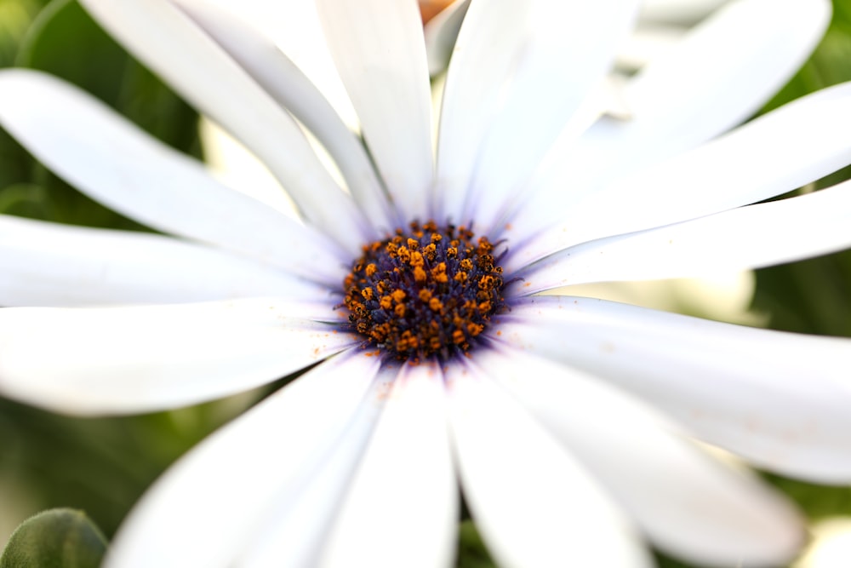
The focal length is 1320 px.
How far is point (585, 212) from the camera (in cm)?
10.1
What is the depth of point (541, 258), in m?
0.104
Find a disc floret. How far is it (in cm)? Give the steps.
Location: (425, 291)
Opposite edges: (350, 310), (501, 271)
Apparent size = sqrt((501 - 350)^2 + (310 - 271)^2) = 156 px
True size ≈ 1.2 cm
Depth = focal length * true size / apparent size = 1320 * 1.2 / 156 = 10.2 cm
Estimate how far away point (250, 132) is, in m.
0.106
